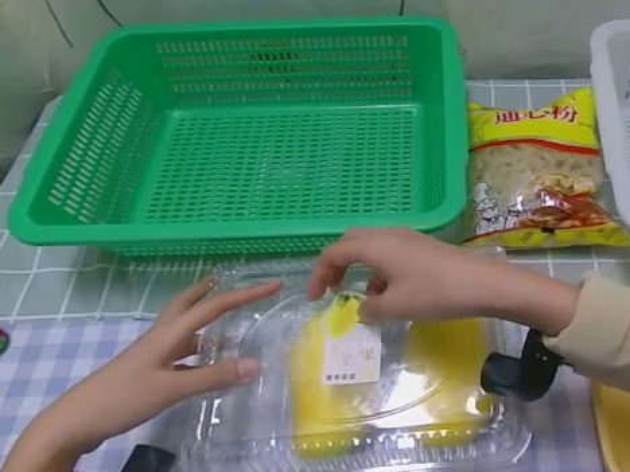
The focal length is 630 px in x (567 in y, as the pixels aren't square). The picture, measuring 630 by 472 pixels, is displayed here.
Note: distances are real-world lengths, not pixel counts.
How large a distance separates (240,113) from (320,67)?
0.118m

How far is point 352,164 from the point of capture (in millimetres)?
630

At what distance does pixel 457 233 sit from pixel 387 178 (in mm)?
101

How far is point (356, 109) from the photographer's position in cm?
66.9

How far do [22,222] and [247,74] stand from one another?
31.4 centimetres

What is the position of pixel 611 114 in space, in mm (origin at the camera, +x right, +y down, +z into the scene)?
(249, -111, 489)

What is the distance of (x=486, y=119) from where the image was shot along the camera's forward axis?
579 mm

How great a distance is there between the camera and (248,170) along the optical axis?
2.136ft

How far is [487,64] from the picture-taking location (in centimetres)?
67.4

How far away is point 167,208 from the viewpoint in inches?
25.14

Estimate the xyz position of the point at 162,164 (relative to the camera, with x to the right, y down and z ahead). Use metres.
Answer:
(-0.148, -0.080, 0.665)

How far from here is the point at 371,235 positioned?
1.314 feet

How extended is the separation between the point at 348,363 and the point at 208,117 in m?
0.370

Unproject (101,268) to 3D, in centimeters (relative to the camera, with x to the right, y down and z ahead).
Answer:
(-18.4, 2.8, 62.1)

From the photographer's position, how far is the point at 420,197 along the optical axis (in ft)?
1.920

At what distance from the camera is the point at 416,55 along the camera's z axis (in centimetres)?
60.2
